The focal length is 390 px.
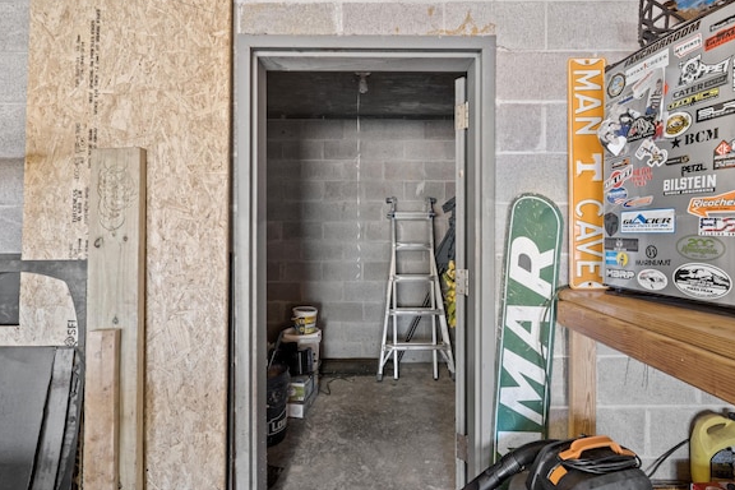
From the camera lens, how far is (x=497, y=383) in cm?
144

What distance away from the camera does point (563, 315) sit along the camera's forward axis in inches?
48.9

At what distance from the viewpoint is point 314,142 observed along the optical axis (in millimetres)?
3623

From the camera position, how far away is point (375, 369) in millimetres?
3573

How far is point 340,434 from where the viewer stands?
2.51m

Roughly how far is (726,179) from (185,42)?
5.43ft

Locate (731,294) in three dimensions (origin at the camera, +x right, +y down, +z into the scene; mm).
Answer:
(750, 101, 786)

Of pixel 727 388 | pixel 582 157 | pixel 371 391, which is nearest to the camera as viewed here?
pixel 727 388

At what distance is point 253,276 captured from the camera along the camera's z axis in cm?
149

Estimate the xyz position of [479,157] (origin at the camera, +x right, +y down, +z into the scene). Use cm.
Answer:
(42, -33, 146)

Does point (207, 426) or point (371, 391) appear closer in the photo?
point (207, 426)

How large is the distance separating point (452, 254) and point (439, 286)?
0.31 m

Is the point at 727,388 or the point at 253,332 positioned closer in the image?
the point at 727,388

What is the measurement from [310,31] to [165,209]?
84 centimetres

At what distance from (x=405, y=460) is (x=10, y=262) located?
2014 millimetres

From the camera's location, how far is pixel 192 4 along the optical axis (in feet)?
4.68

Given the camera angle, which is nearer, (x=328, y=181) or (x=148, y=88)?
(x=148, y=88)

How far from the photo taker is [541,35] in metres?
1.40

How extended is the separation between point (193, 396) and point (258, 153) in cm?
92

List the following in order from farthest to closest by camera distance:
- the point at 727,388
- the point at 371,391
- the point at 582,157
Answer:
the point at 371,391
the point at 582,157
the point at 727,388

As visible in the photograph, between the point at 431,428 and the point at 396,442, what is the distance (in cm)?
30

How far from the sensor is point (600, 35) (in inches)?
54.9

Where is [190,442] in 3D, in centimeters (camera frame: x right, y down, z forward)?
(-62, 70, 144)
